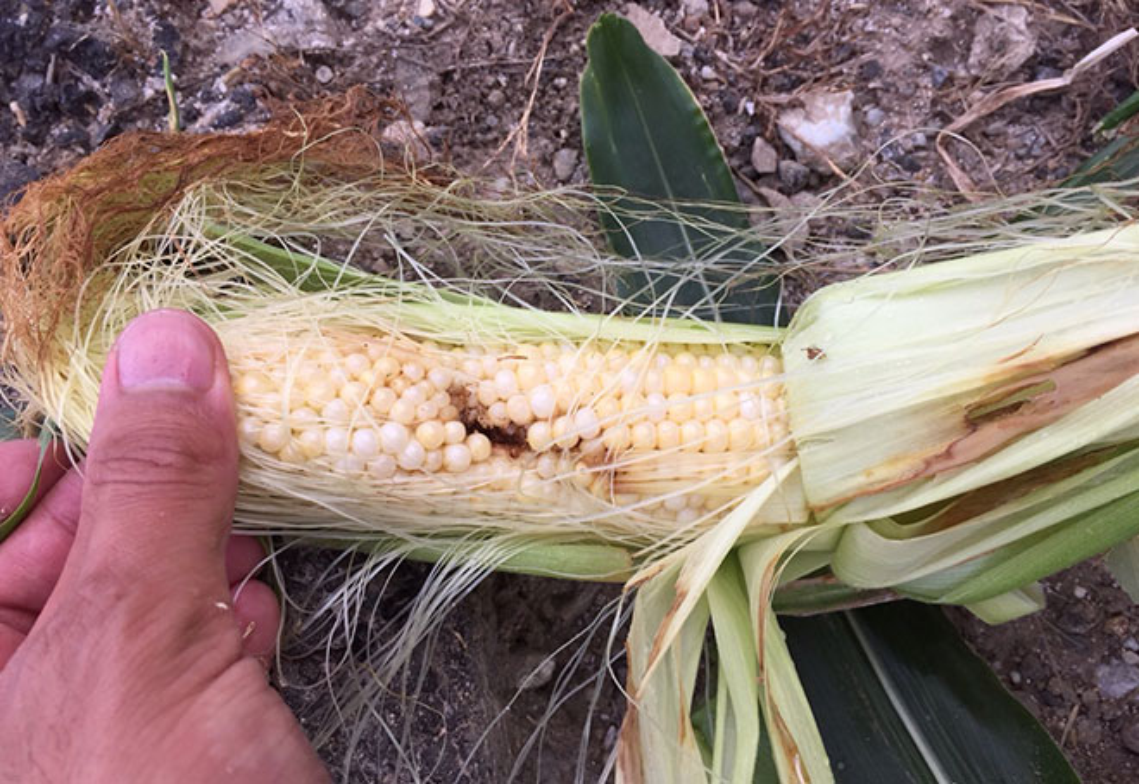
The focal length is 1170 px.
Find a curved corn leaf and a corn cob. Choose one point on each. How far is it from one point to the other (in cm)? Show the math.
Curved corn leaf: pixel (668, 173), depth ≈ 28.5 cm
Corn cob: pixel (523, 417), depth ≈ 22.9 cm
Difference across the image ≈ 6.7 cm
Depth difference = 28.5 − 22.9 = 5.6 cm
Straight-line distance = √(difference across the image² + depth difference²) = √(6.7² + 5.6²) = 8.7 cm
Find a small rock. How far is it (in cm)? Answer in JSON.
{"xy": [822, 130], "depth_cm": 32.4}
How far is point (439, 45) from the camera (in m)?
0.323
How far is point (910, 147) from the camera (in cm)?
32.2
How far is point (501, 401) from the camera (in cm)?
23.0
